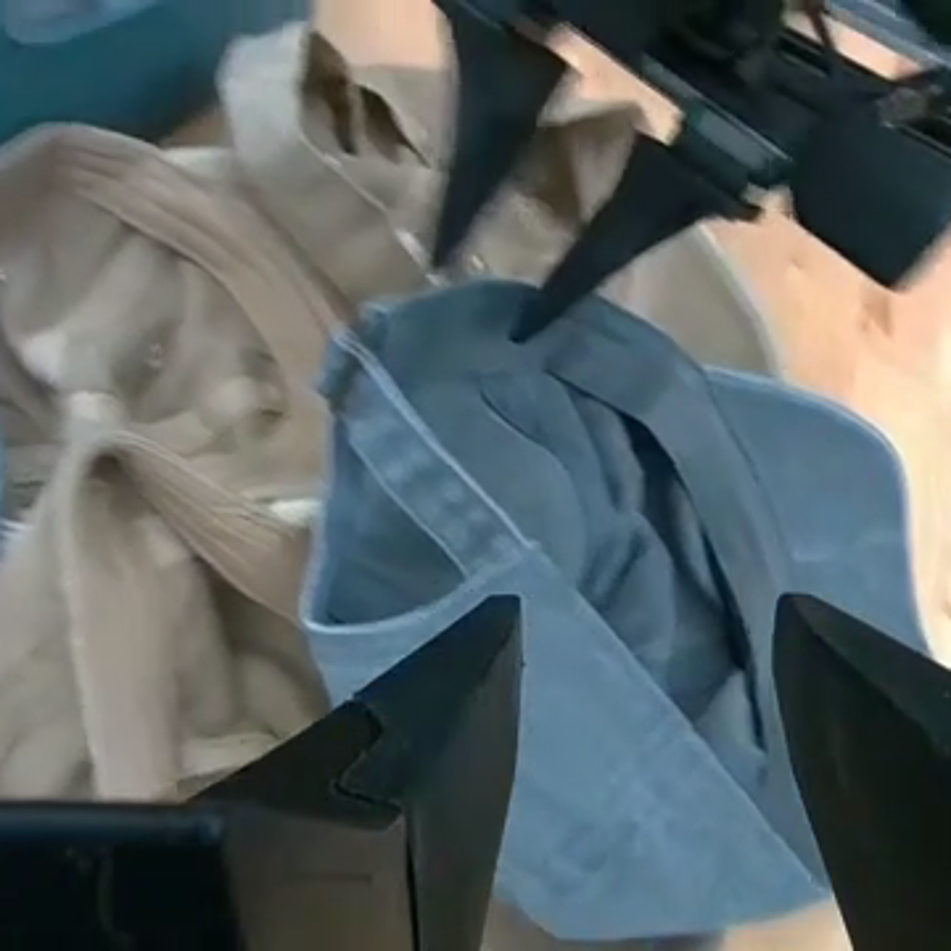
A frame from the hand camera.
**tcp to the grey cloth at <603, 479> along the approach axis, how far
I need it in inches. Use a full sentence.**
The axial distance from the jaws to the grey cloth at <603, 479> is 6.2 in.

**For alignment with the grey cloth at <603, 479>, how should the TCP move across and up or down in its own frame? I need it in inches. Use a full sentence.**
To center the grey cloth at <603, 479> on the tool axis, the gripper moves 0.3 in right and 1.4 in down.

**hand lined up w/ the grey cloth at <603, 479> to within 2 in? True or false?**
true

